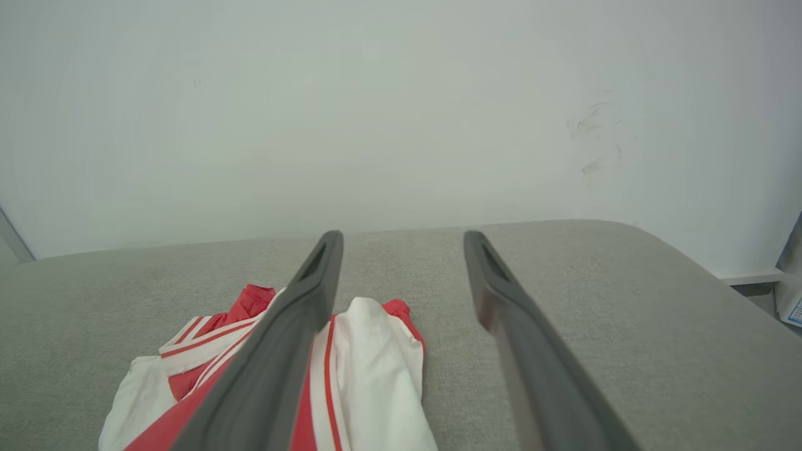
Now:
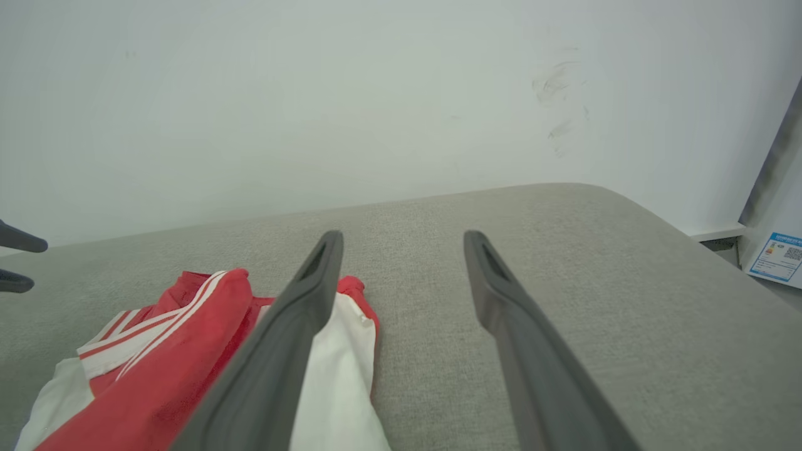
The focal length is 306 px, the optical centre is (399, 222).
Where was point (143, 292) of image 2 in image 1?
[203, 299]
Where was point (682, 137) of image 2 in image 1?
[716, 179]
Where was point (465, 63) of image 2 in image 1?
[502, 101]
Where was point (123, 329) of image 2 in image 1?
[198, 334]
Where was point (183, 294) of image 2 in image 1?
[251, 305]
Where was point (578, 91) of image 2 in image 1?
[611, 131]
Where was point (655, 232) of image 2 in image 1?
[688, 276]
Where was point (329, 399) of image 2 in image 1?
[388, 411]
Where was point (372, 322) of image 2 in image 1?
[420, 344]
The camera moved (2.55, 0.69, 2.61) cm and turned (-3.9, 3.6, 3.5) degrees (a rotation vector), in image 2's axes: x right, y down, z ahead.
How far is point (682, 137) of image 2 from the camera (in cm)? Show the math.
In image 1: (716, 179)
Lens distortion: too large to triangulate
Depth by eye: about 61.4 cm
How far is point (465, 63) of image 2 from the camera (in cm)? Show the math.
In image 1: (502, 101)
Lens distortion: small
Without the rotation = (502, 101) rotated by (3.9, -3.6, -3.5) degrees = (476, 73)
Parallax in x = 476 - 465 = 11 px
Pixels from centre = 476 - 399 = 77 px
Depth = (focal length * move right - pixels from centre * move ahead) / parallax = (306 * 2.55 - 77 * 2.61) / 11 = (780.3 - 200.97) / 11 = 579.33 / 11 = 52.7 cm
